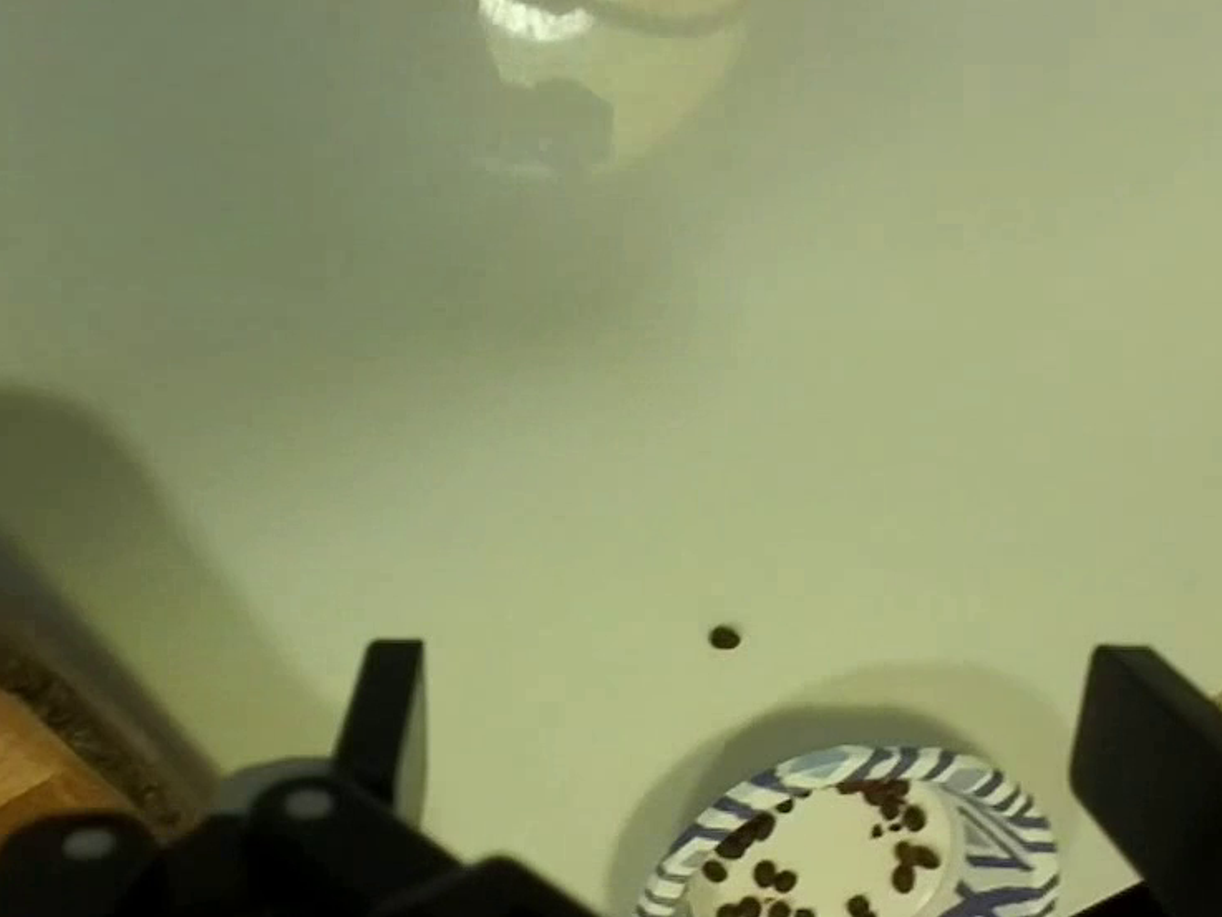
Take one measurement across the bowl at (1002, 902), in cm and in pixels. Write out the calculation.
Real span: about 13.7 cm
Edges: (662, 860), (1057, 843)
Span in pixels = sqrt((1057 - 662)^2 + (860 - 843)^2) = 395 px
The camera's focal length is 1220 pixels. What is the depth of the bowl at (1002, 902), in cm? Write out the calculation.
Distance = focal length * real span / span in pixels = 1220 * 13.7 / 395 = 42.3 cm
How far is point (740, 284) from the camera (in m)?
0.346
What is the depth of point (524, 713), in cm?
40.7
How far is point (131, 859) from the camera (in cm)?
10.5
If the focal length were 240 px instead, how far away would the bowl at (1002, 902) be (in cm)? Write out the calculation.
Distance = focal length * real span / span in pixels = 240 * 13.7 / 395 = 8.3 cm
